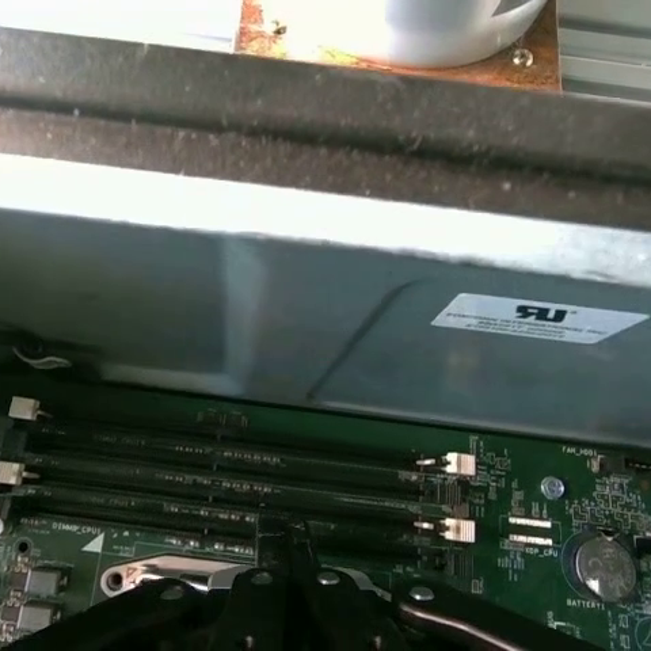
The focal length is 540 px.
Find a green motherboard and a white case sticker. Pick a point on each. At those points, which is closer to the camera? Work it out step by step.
Green motherboard: at (29, 482), depth: about 17.3 cm
White case sticker: at (520, 318), depth: about 9.1 cm
Depths: 9.1 < 17.3
Closer to the camera: white case sticker
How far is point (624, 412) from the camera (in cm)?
14.7
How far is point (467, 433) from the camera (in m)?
0.19
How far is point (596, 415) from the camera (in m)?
0.15
